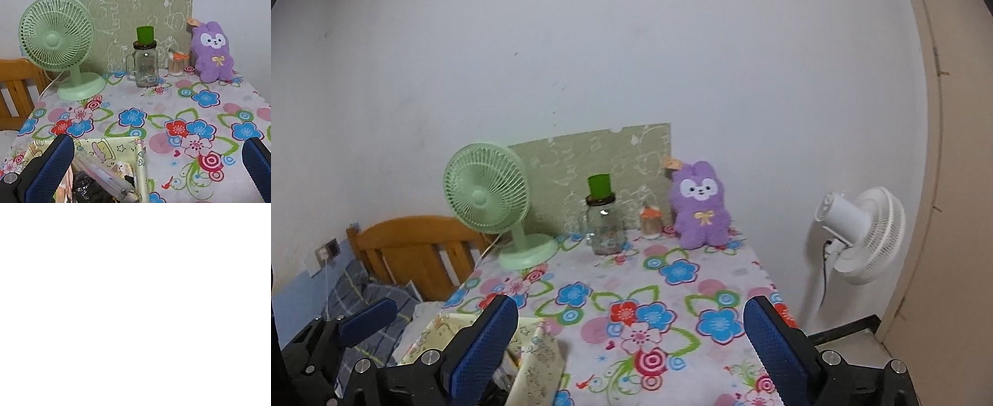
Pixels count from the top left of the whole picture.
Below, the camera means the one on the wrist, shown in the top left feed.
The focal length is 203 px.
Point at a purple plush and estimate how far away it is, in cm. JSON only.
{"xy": [212, 53], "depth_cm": 64.7}
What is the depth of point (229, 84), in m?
0.643
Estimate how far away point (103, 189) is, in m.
0.243
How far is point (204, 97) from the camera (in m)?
0.583
